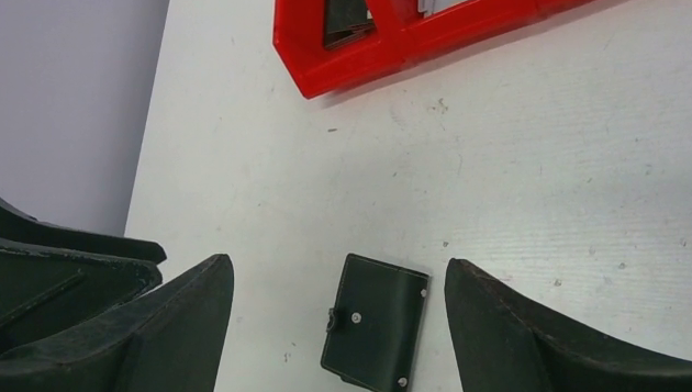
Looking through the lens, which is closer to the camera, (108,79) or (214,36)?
(214,36)

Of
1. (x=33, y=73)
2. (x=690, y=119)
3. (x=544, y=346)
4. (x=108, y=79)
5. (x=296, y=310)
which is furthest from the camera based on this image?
(x=108, y=79)

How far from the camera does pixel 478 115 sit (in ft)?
1.35

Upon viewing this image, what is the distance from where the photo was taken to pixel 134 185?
2.427 ft

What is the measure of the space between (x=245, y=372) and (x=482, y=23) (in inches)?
16.13

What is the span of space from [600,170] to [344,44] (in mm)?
293

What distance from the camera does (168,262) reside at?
634 millimetres

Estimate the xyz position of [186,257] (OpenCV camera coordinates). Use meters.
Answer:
(-0.206, 0.080, 0.612)

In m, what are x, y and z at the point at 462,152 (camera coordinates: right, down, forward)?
(0.101, -0.037, 0.411)

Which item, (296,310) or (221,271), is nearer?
(221,271)

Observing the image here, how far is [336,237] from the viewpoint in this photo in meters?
0.47

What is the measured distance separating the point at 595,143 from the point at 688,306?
0.410ft

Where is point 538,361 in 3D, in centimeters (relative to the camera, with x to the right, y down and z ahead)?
(3.2, 2.8, 7.8)

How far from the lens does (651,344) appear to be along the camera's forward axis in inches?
11.63

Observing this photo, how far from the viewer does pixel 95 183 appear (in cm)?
74.4

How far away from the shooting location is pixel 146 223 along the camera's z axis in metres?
0.69

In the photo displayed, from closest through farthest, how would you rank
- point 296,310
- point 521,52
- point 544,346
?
point 544,346
point 521,52
point 296,310

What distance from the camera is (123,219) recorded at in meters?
0.78

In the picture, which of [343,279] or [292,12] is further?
[292,12]

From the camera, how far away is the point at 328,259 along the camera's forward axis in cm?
47.0

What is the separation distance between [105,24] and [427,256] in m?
0.68

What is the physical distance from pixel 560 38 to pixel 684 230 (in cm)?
17.5

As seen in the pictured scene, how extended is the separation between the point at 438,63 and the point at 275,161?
21.6 centimetres
